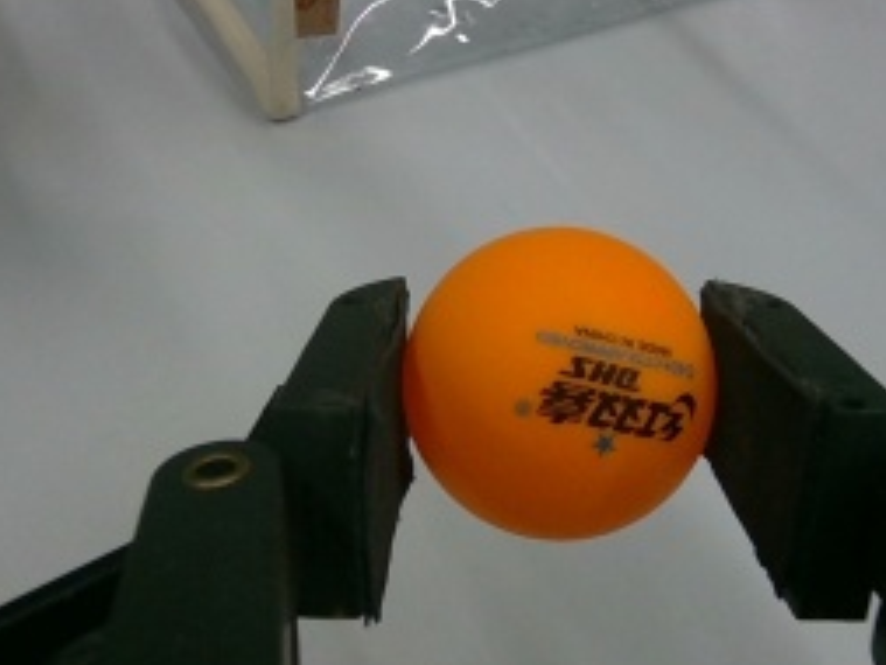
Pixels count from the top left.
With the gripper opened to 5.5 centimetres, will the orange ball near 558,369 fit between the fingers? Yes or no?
Yes
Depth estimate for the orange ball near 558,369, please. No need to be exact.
It's roughly 7 centimetres from the lens.
